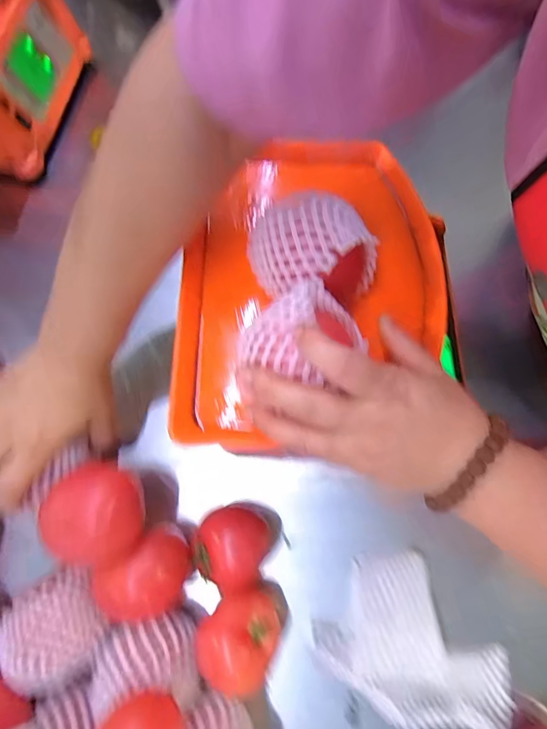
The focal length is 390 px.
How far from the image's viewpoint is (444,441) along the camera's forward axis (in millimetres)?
218

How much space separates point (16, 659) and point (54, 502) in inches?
4.66

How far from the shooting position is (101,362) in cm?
33.0

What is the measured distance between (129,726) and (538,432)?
2.286 ft

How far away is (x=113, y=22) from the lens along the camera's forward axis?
0.811 metres

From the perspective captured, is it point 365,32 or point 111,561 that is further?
point 111,561

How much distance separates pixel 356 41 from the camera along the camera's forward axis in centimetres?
17.6

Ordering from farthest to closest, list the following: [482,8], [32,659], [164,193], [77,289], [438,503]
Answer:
[32,659] > [77,289] > [164,193] > [438,503] > [482,8]

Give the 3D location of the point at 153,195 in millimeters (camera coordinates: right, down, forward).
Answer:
(-79, -114, 262)

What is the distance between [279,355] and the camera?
9.33 inches

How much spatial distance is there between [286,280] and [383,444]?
130mm

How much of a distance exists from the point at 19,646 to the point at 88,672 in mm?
59

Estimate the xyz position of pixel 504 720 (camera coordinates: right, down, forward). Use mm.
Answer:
(203, 309, 338)

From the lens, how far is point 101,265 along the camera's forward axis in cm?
28.5

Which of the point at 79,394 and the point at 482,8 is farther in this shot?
the point at 79,394

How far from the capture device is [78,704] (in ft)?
1.104

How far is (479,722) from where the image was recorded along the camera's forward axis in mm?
334

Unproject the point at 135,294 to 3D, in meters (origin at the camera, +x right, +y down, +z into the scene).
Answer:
(-0.106, -0.056, 0.311)

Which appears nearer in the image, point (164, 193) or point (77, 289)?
point (164, 193)

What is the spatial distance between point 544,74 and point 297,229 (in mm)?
155

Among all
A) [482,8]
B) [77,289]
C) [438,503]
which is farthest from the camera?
[77,289]

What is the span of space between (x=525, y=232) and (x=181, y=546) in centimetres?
37.9

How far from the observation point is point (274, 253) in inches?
10.83
